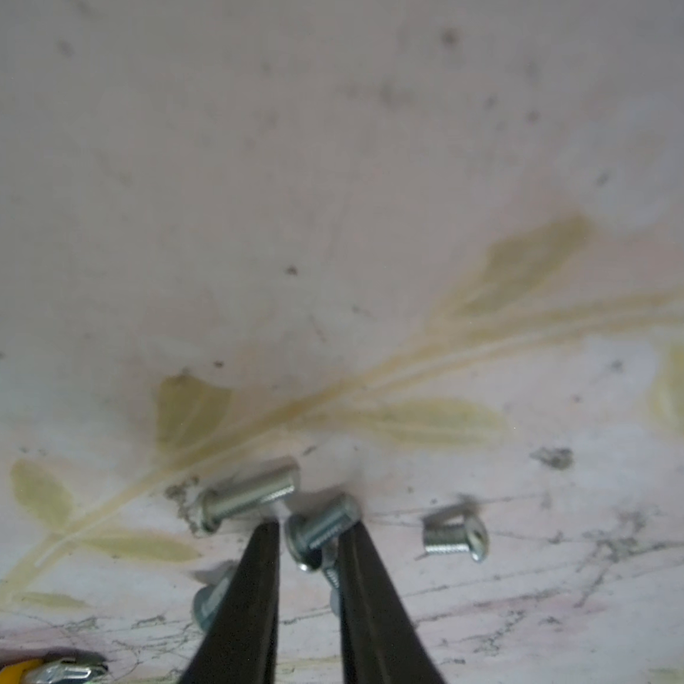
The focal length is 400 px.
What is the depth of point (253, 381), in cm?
6.6
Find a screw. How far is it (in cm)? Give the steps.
Position in the image: (443, 538)
Edges: (424, 529), (488, 540)
Apparent span = sqrt((488 - 424)^2 + (540 - 529)^2) = 65 px
Real span: about 1.6 cm
Depth = focal length * real span / apparent span = 400 * 1.6 / 65 = 9.8 cm
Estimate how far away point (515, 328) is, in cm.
6.0
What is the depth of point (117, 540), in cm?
9.9
